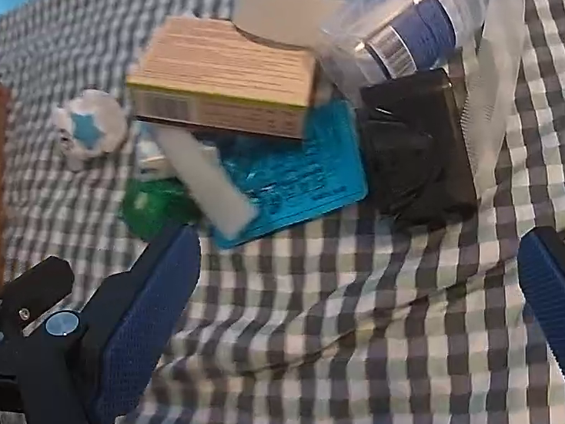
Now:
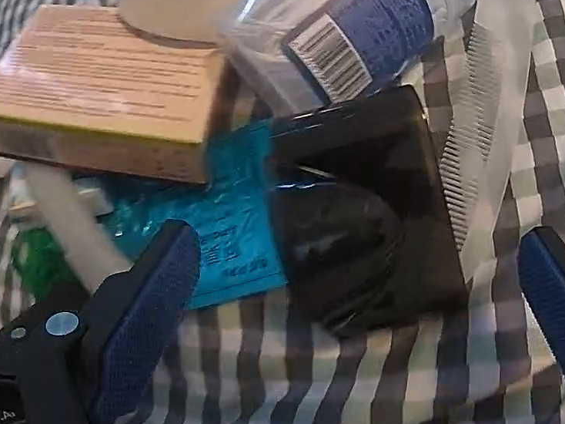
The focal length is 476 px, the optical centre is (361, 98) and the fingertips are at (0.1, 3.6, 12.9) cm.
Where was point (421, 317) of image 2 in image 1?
[447, 218]
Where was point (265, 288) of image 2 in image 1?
[343, 205]
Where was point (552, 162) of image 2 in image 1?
[533, 126]
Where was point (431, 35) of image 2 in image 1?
[454, 44]
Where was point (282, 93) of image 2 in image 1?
[364, 72]
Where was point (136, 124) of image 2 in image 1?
[259, 93]
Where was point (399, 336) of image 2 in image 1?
[433, 236]
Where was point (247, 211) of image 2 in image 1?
[329, 158]
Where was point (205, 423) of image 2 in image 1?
[290, 311]
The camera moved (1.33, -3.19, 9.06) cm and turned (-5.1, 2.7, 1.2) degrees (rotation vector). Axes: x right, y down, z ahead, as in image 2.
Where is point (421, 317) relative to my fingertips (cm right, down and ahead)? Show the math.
Match in image 1: (447, 218)
Lens distortion: too large to triangulate
Estimated depth ≈ 14.4 cm
Right of the camera ≈ 2.0 cm
Down from the camera ≈ 7.2 cm
From the fingertips = (right, down, depth) − fingertips = (2.0, 7.2, 14.4) − (0.1, 3.6, 12.9) = (1.9, 3.6, 1.5) cm
Between the fingers? no
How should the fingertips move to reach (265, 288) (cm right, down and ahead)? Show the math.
Match in image 1: (343, 205)
Lens distortion: too large to triangulate
Estimated depth ≈ 15.3 cm
Right of the camera ≈ -3.3 cm
Down from the camera ≈ 6.6 cm
From the fingertips = (right, down, depth) − fingertips = (-3.3, 6.6, 15.3) − (0.1, 3.6, 12.9) = (-3.4, 3.0, 2.4) cm
Between the fingers? no
